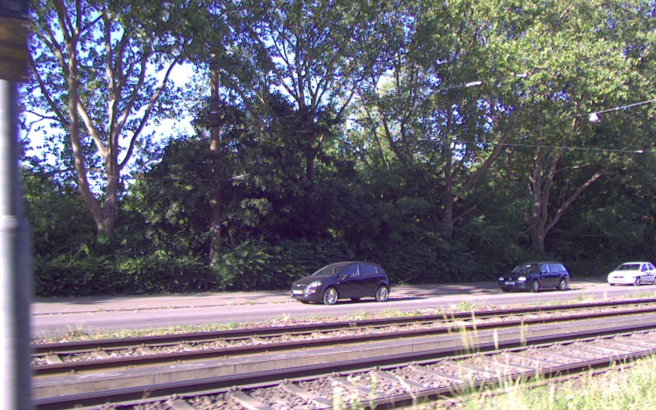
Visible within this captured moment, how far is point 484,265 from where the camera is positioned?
34.1 m

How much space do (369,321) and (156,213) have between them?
13476 mm

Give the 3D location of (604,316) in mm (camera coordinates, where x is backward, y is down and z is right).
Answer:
(-11466, 2241, 5659)

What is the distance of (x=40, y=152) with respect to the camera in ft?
83.0

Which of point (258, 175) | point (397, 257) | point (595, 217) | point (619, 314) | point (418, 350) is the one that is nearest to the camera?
point (418, 350)

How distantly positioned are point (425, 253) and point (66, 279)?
1914 centimetres

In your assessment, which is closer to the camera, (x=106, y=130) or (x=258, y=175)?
(x=258, y=175)

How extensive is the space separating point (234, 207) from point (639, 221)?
130 feet

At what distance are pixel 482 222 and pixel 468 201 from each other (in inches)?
120

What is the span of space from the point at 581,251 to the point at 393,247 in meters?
22.9

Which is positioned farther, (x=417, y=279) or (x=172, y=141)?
(x=417, y=279)

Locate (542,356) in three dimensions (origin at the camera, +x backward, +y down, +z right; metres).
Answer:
(-7.68, 2.06, 2.99)

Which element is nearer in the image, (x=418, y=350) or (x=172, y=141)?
(x=418, y=350)

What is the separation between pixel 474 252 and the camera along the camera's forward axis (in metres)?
34.4

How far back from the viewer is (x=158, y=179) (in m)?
23.2

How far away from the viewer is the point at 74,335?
817 centimetres

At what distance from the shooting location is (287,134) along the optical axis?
1044 inches

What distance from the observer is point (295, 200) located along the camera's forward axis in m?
25.2

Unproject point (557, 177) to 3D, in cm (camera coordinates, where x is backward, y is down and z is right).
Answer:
(-5373, -238, 2167)

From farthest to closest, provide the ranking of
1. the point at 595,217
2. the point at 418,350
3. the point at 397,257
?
the point at 595,217, the point at 397,257, the point at 418,350

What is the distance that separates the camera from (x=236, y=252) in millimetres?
22756

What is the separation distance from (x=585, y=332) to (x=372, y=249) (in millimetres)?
19406

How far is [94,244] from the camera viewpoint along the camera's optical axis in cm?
2037
